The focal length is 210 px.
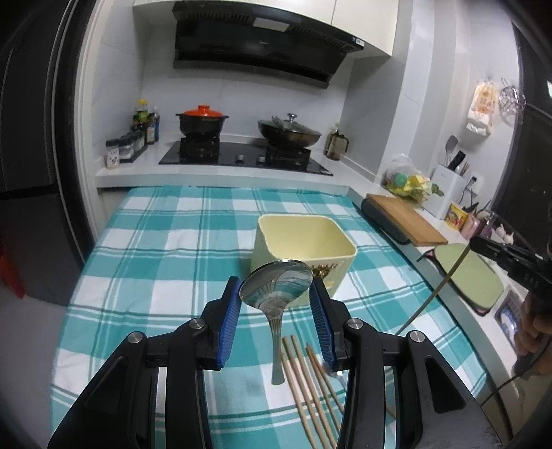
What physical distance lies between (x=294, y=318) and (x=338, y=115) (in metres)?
1.32

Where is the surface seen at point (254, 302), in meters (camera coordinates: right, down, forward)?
(-0.011, 0.042, 0.115)

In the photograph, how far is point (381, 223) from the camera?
67.3cm

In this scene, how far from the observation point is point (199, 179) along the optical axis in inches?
27.22

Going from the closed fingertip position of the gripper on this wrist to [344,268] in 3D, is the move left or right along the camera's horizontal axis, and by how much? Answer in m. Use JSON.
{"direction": "right", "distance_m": 0.122}

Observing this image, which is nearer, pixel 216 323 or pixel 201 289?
pixel 216 323

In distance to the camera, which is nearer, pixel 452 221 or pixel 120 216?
pixel 120 216

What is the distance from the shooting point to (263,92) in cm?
105.9

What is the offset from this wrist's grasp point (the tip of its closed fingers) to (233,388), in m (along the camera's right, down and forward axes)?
(-0.057, 0.188, 0.103)

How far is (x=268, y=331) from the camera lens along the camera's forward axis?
1.075 ft

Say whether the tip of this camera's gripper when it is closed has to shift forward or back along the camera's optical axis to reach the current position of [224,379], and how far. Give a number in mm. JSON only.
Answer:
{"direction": "forward", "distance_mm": 111}

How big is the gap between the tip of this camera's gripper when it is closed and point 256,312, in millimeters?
256

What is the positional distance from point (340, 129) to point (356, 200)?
2.320 ft

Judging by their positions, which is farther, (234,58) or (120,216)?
(234,58)

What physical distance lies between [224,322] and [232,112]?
1254 mm

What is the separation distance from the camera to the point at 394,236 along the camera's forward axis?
0.61 m

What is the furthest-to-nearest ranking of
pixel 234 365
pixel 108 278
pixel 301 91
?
pixel 301 91
pixel 108 278
pixel 234 365

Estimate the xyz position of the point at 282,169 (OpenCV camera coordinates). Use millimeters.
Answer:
(31, -244, 860)

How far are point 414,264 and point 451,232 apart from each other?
0.44 meters

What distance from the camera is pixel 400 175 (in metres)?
0.86

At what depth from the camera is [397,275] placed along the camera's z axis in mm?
508

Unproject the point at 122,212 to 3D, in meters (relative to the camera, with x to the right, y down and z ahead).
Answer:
(-0.443, -0.047, 0.508)

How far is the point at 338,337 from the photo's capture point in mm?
67

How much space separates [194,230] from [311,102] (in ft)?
3.63

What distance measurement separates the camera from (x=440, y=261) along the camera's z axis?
1.501 ft

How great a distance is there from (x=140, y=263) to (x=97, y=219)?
1.498ft

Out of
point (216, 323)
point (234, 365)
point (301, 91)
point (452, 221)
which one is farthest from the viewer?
point (301, 91)
